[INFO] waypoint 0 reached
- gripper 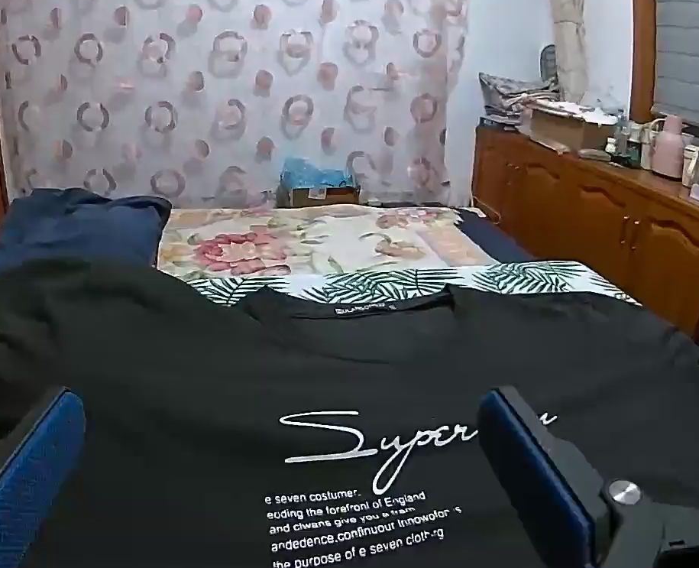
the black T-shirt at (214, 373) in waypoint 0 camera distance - 306mm
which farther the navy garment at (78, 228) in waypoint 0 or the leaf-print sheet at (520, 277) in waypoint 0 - the leaf-print sheet
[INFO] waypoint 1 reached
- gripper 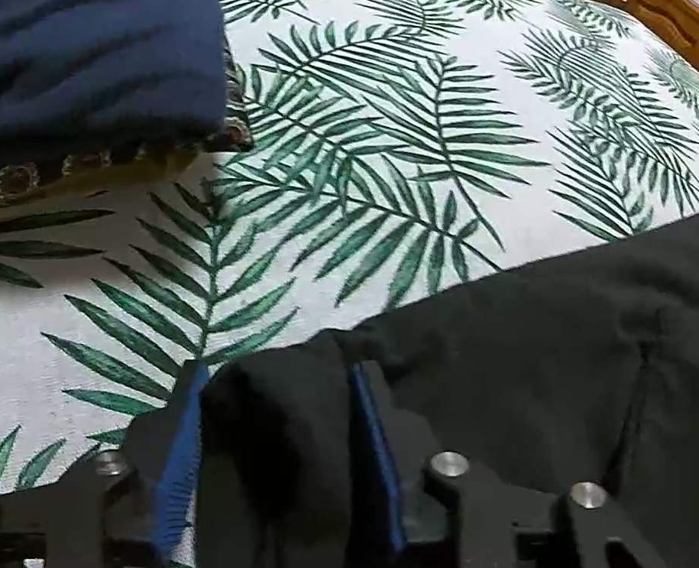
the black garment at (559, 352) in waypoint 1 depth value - 137mm
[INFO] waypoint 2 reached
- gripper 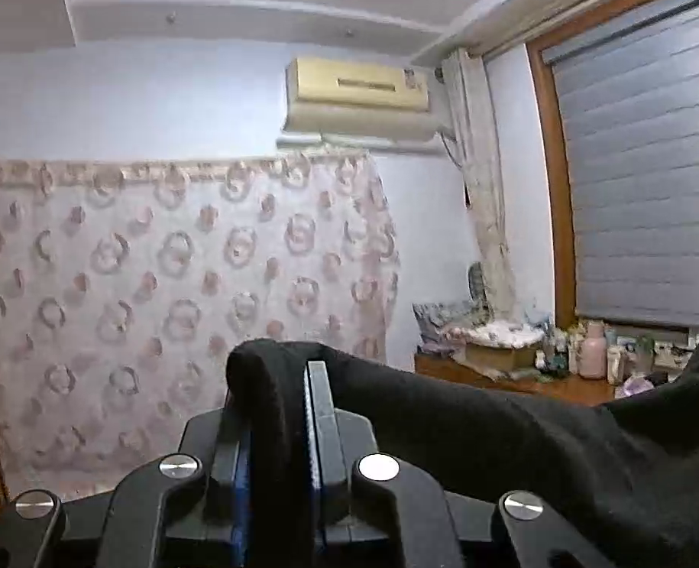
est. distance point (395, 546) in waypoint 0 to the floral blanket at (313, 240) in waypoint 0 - 1123mm
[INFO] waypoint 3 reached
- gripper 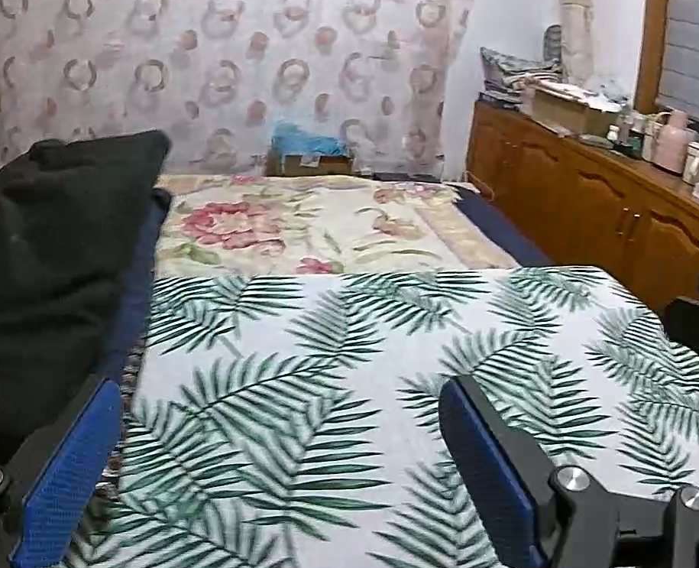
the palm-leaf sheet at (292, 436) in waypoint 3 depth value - 282mm
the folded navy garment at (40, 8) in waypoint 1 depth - 109mm
